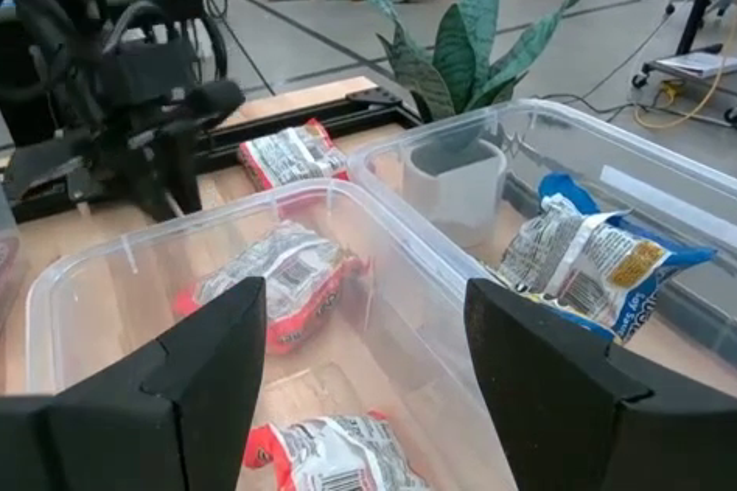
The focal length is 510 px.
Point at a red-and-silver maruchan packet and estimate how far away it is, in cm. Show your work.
Location: (291, 156)
Opposite edges: (240, 159), (336, 148)
Apparent size = sqrt((336 - 240)^2 + (159 - 148)^2) = 97 px
Real size ≈ 11.0 cm
Depth = focal length * real size / apparent size = 510 * 11.0 / 97 = 57.8 cm
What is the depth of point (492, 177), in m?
0.411
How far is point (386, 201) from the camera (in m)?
0.296
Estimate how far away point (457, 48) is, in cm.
39.7
